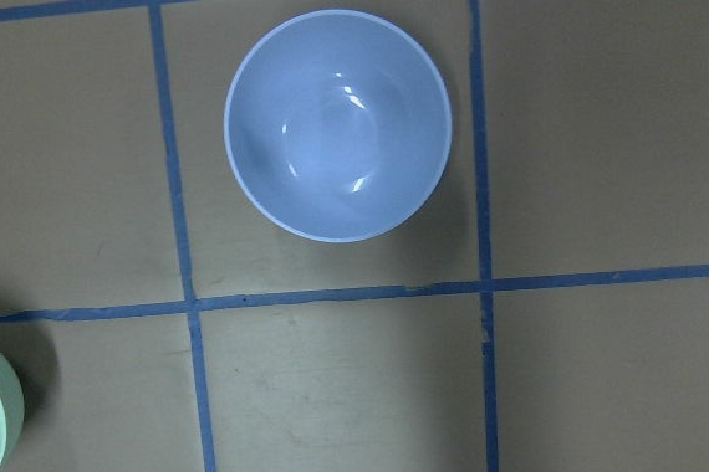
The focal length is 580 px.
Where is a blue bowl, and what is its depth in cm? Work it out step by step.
Position in the image: (337, 127)
Opposite edges: (224, 126), (450, 126)
Size in pixels = 450 - 224 = 226 px
Physical size ≈ 16.1 cm
Depth = focal length × physical size / size in pixels = 580 × 16.1 / 226 = 41.3 cm
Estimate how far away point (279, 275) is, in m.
0.465
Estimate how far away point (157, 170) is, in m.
0.454
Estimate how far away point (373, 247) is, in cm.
45.8
